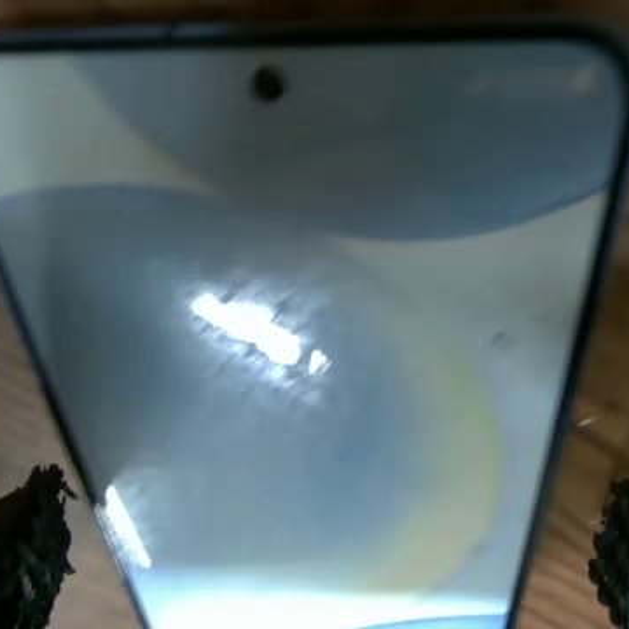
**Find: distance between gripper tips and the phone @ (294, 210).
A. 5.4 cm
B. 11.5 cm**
A.

